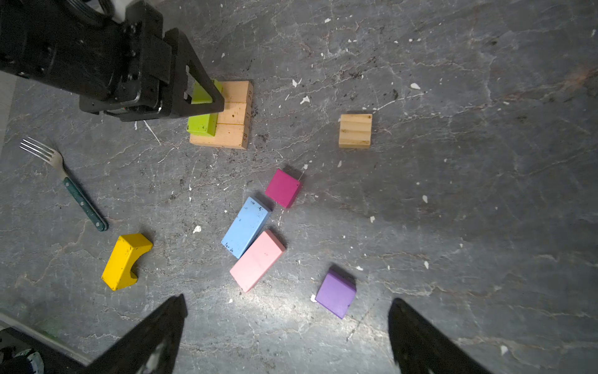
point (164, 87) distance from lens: 162 mm.
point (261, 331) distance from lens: 229 mm.
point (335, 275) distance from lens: 201 mm.
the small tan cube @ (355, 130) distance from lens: 207 mm.
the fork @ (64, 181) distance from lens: 331 mm.
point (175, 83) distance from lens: 168 mm.
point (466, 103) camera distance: 194 mm.
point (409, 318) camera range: 79 mm.
